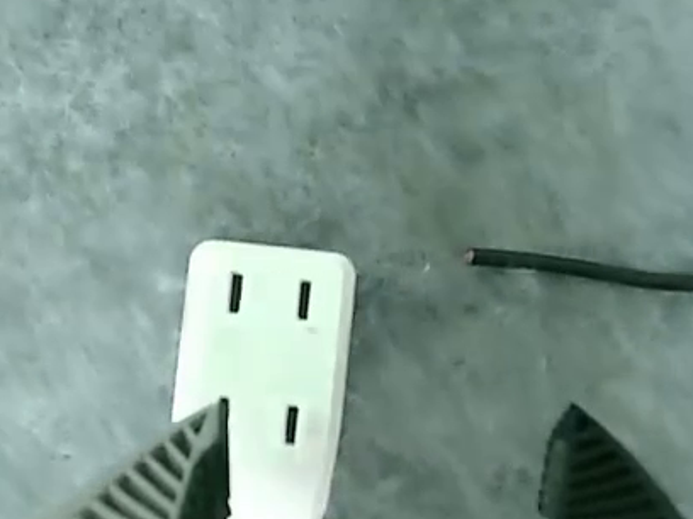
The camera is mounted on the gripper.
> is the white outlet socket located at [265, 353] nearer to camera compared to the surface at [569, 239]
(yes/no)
Yes
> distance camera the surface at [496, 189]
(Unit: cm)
Somewhere near 15.6 cm.
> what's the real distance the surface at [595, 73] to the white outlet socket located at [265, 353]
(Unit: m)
Approximately 0.087 m.
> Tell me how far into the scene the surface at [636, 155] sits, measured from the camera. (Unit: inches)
6.2 in or so.
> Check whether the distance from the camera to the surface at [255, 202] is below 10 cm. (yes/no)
No
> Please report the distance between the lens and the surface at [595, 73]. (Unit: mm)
Estimated at 158 mm.
